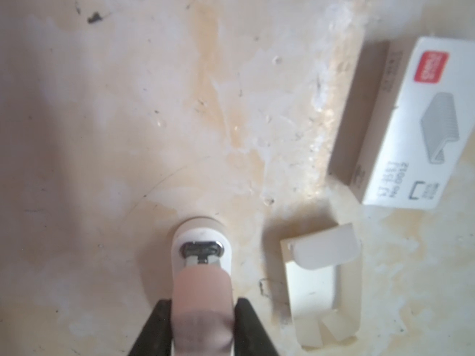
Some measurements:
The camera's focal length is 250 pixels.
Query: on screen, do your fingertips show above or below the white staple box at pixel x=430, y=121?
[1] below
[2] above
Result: [1]
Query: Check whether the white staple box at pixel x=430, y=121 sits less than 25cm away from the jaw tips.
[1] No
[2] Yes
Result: [2]
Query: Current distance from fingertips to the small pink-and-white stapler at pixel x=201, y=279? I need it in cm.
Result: 1.6cm
